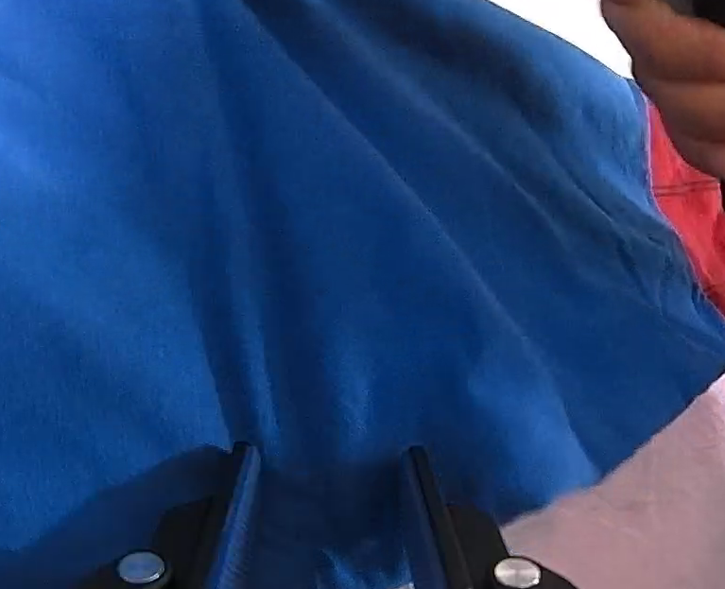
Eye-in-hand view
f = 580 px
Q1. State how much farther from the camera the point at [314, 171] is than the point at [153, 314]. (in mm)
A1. Approximately 23 mm

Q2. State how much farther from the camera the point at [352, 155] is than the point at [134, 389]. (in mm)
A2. Approximately 34 mm

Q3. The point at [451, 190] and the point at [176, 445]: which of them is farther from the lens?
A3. The point at [451, 190]

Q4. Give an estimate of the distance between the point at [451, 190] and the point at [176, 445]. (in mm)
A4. Approximately 101 mm

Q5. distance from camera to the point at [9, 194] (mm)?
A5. Approximately 102 mm

